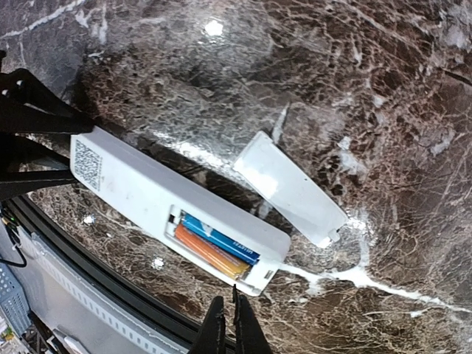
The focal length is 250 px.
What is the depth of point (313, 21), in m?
0.09
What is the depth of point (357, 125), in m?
0.10
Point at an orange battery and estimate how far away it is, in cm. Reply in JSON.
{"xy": [228, 265], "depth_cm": 12.1}
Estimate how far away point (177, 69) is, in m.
0.12
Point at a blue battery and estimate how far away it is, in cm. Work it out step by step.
Pixel: (205, 231)
Opposite edges: (183, 218), (257, 261)
Size in pixels = √((257 - 183)² + (261 - 218)²) = 86 px
Actual size ≈ 4.3 cm
Distance = focal length × actual size / size in pixels = 250 × 4.3 / 86 = 12.5 cm
